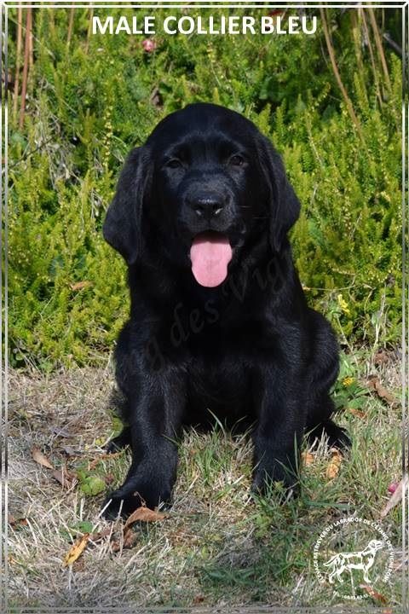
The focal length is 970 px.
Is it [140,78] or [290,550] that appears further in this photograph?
[140,78]

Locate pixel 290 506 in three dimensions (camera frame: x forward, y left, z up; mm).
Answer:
(3055, -268, -626)

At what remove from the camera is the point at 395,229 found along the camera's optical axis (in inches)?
184

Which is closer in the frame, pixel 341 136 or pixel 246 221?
pixel 246 221

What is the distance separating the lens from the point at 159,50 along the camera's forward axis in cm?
589

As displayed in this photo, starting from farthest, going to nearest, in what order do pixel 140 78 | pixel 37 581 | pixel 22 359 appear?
pixel 140 78
pixel 22 359
pixel 37 581

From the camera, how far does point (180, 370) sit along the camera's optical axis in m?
3.29

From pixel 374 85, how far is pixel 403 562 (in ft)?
10.8

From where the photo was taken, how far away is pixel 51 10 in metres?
5.69

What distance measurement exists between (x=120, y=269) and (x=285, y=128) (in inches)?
49.8

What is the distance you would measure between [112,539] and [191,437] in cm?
64

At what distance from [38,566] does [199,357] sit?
2.80 ft

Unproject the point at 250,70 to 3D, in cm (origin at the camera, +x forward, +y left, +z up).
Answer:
(562, -26, 136)

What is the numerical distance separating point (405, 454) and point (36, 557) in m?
1.24

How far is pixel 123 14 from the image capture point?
5.70 meters

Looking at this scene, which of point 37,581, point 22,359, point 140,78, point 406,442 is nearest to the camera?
point 37,581

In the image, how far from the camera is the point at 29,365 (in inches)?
180

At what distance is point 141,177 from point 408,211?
1728 mm

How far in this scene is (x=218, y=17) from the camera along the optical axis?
5.55m

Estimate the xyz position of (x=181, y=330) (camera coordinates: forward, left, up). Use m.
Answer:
(3.26, 0.08, -0.08)

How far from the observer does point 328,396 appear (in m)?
3.69

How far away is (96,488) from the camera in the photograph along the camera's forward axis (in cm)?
329
